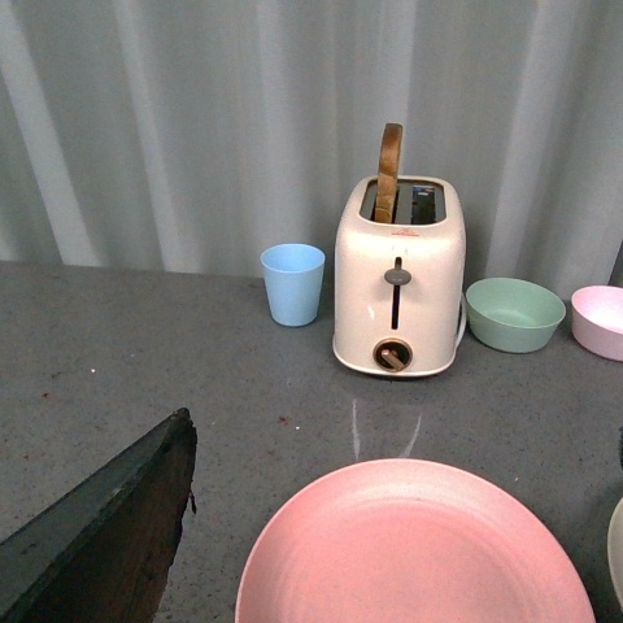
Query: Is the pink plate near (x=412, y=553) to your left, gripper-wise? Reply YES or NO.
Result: NO.
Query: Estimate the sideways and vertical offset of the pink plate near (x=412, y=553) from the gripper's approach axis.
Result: The gripper should go 1.2 inches right and 11.0 inches down.
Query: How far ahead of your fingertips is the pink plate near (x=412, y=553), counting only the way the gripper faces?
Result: Close to 6.8 inches.
